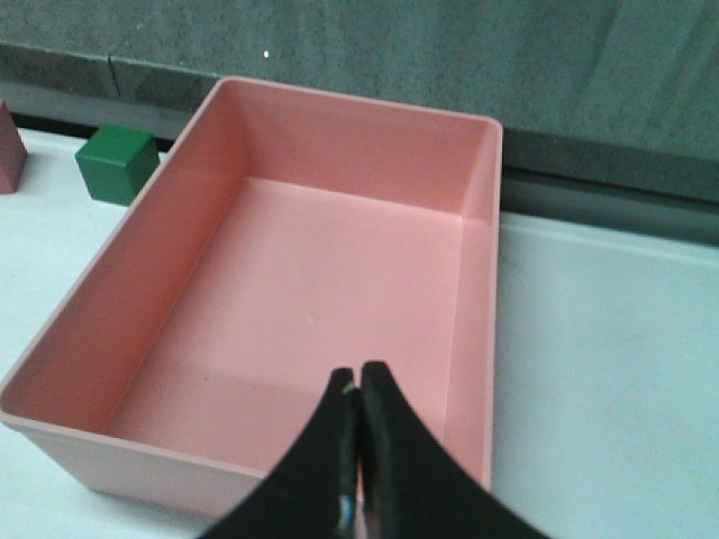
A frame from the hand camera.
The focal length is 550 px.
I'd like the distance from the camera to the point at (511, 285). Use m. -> 0.472 m
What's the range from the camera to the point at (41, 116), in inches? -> 22.3 in
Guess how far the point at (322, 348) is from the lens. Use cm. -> 41.2 cm
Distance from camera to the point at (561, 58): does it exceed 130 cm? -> No
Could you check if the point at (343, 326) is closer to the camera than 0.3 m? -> No
